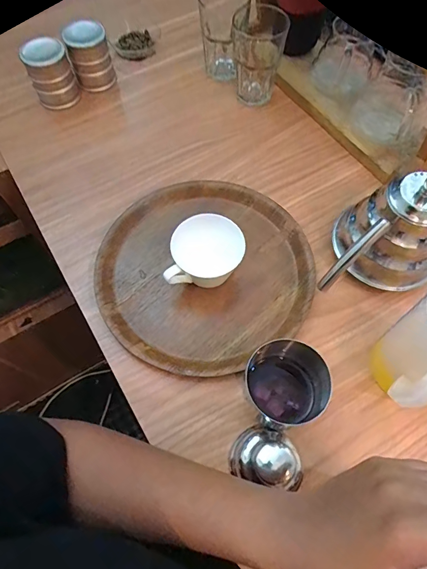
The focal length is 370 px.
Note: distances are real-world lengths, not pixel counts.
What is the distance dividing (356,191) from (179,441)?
0.447 meters

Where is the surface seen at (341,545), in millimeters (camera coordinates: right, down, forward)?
(78, 159, 228)

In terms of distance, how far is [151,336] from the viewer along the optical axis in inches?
18.92

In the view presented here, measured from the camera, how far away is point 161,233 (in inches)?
21.21

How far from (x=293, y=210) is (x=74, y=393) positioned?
1.196 metres

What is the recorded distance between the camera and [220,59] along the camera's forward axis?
0.657 meters

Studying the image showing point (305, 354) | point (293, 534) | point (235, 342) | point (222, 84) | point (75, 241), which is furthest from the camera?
point (222, 84)

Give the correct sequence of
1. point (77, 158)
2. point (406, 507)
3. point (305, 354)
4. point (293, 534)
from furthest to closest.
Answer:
point (77, 158) → point (305, 354) → point (293, 534) → point (406, 507)

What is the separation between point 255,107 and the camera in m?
0.667

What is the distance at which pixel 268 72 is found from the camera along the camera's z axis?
24.19 inches

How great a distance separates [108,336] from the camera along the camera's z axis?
18.79 inches

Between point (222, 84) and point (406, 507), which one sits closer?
point (406, 507)

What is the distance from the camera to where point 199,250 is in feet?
1.484

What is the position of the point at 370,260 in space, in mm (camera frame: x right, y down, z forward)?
(204, -32, 487)

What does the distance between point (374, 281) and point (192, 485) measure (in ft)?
1.160

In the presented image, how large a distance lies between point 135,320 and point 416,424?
36.1cm

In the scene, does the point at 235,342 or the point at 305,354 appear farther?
the point at 235,342

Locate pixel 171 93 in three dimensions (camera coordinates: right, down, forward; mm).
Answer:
(-73, -336, 657)

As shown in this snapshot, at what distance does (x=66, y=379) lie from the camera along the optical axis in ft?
4.549

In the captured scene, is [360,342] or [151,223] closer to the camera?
[360,342]

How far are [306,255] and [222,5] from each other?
17.68 inches

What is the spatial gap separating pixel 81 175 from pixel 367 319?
478mm

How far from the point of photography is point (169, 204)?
1.821 feet
